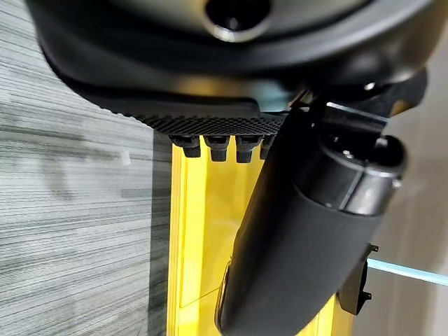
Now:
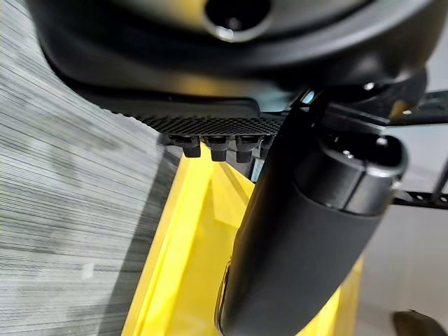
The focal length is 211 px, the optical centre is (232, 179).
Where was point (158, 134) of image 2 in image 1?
hidden
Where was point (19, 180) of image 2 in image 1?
[34, 66]
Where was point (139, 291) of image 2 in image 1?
[176, 155]
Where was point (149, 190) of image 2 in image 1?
hidden
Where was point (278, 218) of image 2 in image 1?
on the gripper
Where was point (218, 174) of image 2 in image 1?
hidden
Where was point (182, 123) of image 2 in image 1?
on the gripper
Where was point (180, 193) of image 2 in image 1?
hidden
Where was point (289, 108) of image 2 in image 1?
on the gripper
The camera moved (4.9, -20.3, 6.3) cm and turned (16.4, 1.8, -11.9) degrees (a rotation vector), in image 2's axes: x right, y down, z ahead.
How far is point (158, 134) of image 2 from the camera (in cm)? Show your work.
In image 1: hidden, so can't triangulate
Estimated depth ≈ 68.9 cm
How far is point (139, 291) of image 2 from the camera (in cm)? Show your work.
In image 1: (176, 155)
Lens distortion: small
With the camera's turn undone = (176, 155) rotated by (-16.4, -1.8, 11.9) degrees = (169, 204)
Disparity in y = 204 − 291 = -87 px
Pixels from centre = 204 − 179 = 25 px
Depth = (focal length × move down − pixels from centre × move ahead) ÷ disparity = (211 × (-20.3) − 25 × 6.3) ÷ (-87) = (-4283.3 − 157.5) ÷ (-87) = -4440.8 ÷ (-87) = 51.0 cm
